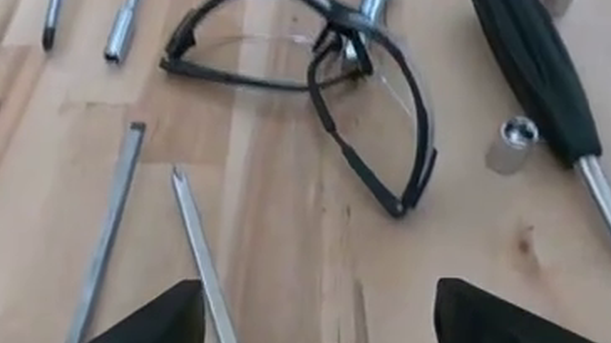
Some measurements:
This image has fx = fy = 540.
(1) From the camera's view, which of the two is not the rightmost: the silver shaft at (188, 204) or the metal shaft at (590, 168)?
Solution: The silver shaft.
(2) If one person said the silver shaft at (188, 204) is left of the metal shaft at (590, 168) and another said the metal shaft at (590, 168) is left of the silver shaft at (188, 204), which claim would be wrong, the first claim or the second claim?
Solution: The second claim.
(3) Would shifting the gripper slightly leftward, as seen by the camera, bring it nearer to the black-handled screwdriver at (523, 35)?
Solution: No.
